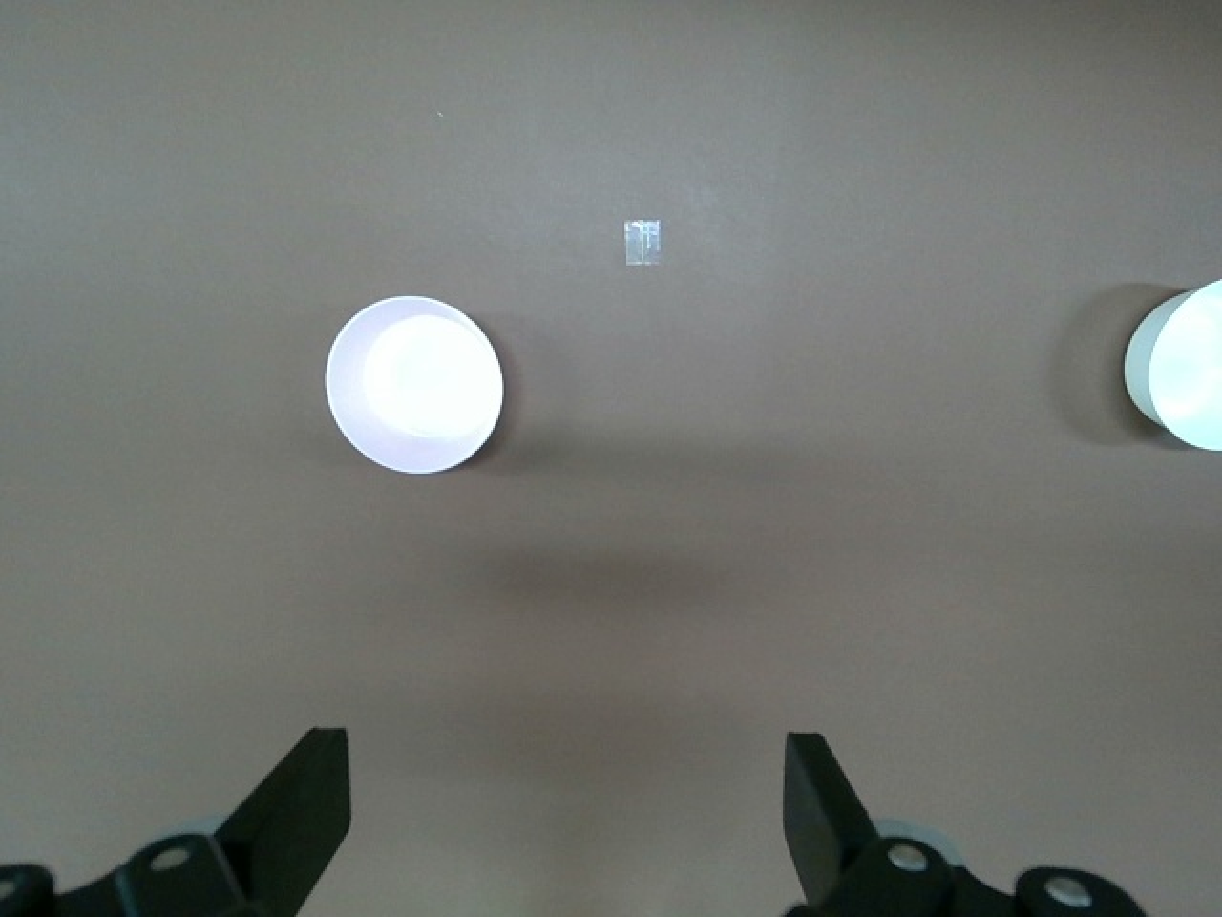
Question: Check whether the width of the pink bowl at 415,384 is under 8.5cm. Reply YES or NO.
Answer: NO

